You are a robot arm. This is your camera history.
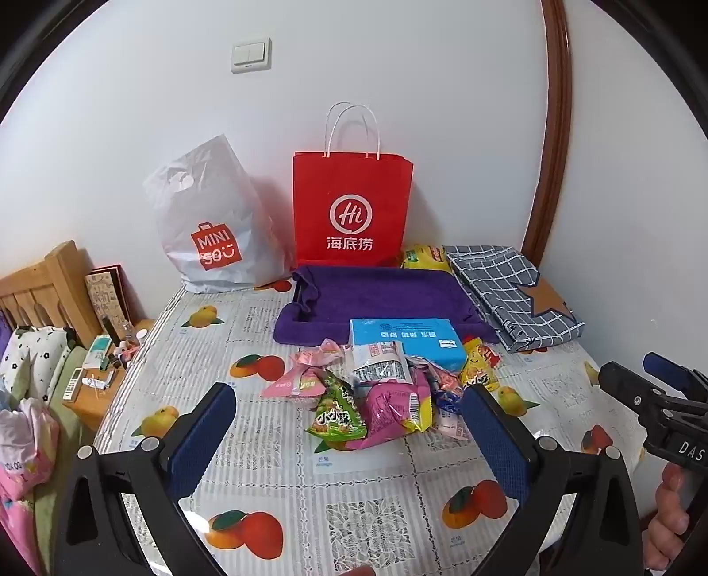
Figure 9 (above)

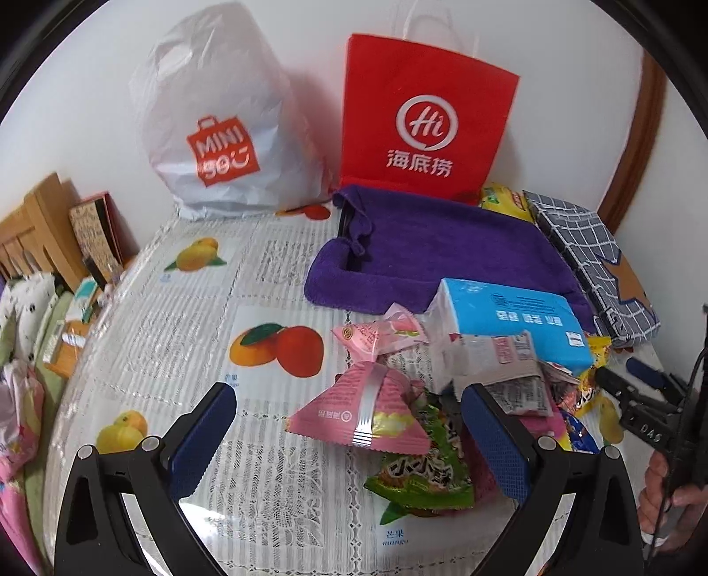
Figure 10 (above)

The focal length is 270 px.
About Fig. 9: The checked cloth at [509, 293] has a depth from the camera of 555 millimeters.
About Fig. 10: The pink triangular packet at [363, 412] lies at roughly 136 millimeters from the camera.
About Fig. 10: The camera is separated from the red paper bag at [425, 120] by 294 millimeters.
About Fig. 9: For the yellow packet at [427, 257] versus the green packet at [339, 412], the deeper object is the yellow packet.
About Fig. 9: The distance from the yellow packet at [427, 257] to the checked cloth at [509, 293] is 217 millimeters.
